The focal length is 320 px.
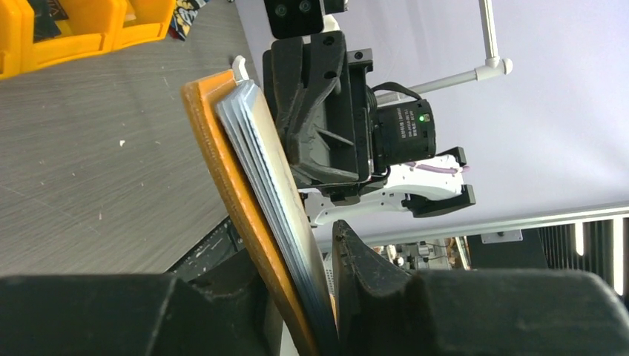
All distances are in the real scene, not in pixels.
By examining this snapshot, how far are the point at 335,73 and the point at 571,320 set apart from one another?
181 mm

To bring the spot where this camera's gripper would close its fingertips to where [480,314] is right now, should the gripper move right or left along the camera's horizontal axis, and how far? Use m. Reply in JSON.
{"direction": "right", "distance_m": 0.018}

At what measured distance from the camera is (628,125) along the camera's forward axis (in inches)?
29.55

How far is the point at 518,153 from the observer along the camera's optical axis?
82.2cm

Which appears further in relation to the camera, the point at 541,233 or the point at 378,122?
the point at 541,233

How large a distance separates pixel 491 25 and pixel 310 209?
48.4 cm

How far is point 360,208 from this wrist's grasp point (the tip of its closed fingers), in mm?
453

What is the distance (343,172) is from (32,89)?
362 millimetres

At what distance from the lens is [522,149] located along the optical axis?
2.678 ft

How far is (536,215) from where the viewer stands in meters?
0.865

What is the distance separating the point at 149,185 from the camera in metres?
0.464

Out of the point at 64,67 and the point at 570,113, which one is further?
the point at 570,113

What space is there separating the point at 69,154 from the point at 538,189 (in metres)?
1.000

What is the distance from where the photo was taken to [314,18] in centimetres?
23.4

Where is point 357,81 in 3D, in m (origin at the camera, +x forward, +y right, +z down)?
(0.230, 0.031, -0.071)

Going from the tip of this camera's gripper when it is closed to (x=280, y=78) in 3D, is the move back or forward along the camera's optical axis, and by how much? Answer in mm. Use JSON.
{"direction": "forward", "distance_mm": 48}

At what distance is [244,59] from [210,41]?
97 millimetres

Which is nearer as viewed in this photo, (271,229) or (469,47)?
(271,229)

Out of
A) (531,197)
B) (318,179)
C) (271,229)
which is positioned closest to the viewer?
(271,229)

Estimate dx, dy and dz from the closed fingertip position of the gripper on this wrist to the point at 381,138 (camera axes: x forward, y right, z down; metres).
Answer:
(0.133, 0.062, -0.055)

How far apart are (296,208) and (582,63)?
3.086 ft

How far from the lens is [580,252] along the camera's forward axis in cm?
417.3

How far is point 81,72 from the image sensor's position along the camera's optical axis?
1.294 ft

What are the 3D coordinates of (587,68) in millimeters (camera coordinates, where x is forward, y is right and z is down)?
(728, 628, -256)

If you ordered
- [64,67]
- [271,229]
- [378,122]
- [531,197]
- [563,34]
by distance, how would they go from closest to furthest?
[271,229]
[378,122]
[64,67]
[563,34]
[531,197]

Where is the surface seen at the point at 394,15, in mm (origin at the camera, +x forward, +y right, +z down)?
(773, 196, -400)

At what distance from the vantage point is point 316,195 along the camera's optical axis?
2.087ft
